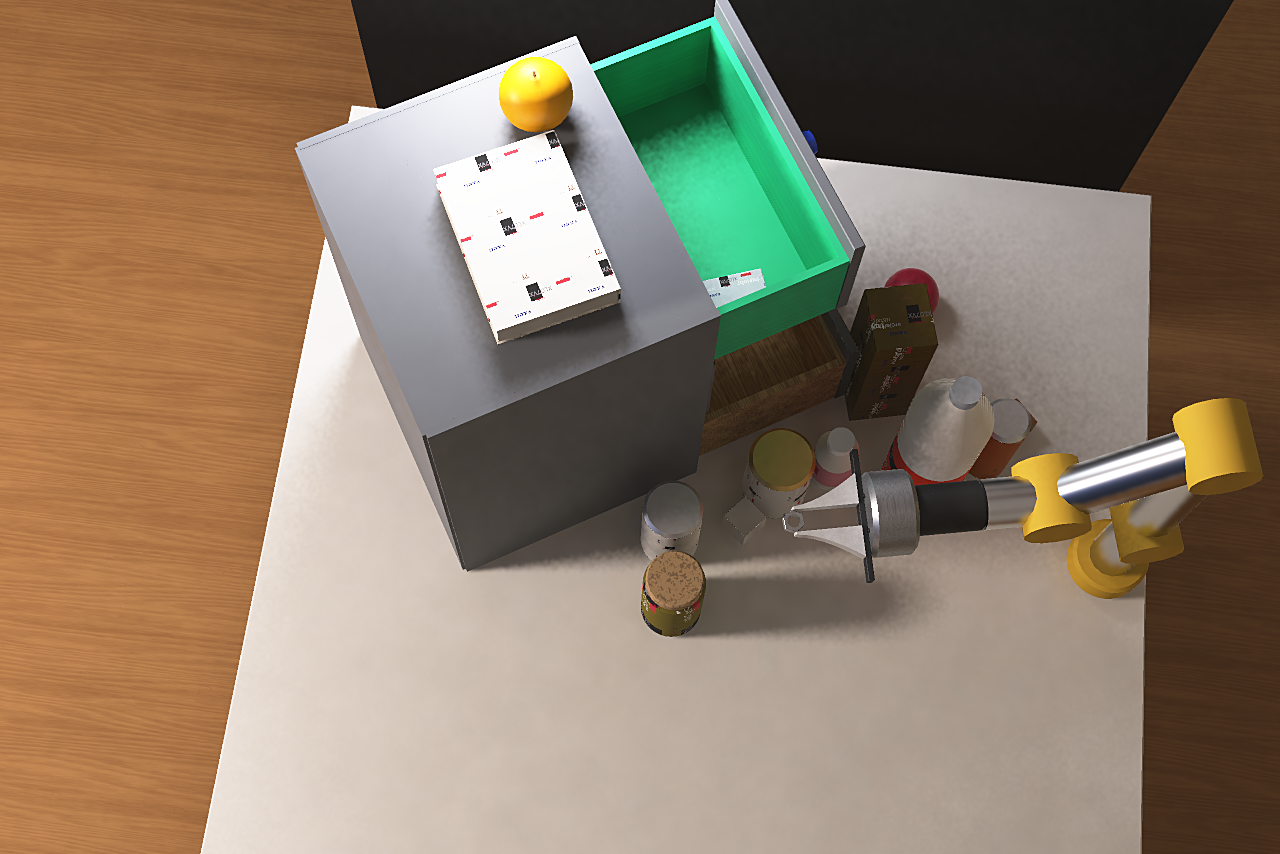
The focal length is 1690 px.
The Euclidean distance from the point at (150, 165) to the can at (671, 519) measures 5 feet.
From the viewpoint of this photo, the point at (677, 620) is 6 feet away.
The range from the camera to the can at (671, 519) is 6 feet.
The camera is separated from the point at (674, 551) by 6 feet.
